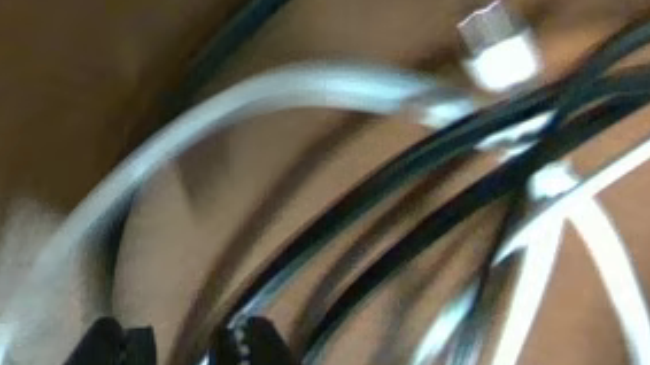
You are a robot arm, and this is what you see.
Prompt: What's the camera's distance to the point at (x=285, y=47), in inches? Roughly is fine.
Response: 4 in

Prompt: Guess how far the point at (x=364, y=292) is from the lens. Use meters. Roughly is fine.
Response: 0.14 m

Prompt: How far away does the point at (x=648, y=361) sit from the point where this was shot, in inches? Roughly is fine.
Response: 8 in

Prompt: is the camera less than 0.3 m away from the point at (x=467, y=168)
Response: Yes

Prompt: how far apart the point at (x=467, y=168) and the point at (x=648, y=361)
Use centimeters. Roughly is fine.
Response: 8 cm

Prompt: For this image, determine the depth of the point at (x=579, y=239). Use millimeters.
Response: 162 mm

